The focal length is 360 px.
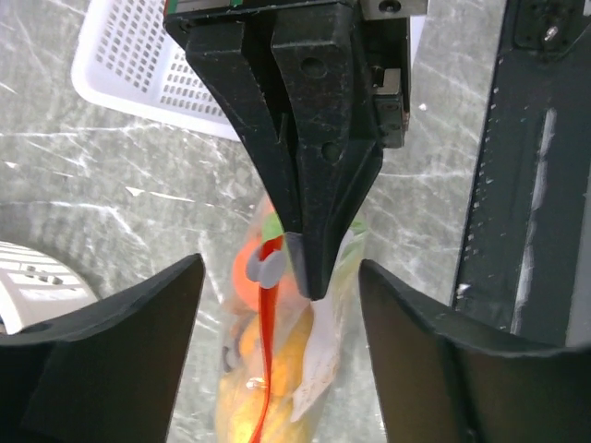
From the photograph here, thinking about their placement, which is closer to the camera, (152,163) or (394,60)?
(394,60)

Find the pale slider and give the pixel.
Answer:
(269,267)

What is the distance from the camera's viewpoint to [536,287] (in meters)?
0.397

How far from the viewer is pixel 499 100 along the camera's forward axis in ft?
1.401

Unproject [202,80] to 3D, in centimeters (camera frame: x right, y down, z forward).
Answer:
(-2.9, -4.6, 11.5)

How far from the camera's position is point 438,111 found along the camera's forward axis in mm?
437

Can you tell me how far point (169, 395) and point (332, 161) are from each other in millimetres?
95

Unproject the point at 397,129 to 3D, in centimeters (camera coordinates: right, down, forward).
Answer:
(4.6, -4.2, 16.1)

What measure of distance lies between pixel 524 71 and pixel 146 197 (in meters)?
0.494

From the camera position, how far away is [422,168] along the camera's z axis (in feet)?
1.418

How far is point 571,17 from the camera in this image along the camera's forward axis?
41.7 centimetres

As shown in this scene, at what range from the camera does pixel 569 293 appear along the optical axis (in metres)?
0.392

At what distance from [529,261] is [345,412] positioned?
0.269 m

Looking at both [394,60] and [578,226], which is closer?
[394,60]

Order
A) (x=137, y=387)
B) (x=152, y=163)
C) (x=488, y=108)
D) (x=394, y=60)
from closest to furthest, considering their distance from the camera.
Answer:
(x=137, y=387)
(x=394, y=60)
(x=488, y=108)
(x=152, y=163)

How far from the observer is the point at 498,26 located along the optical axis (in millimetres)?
438

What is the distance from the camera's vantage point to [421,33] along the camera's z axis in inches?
17.57

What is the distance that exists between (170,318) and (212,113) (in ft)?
1.334
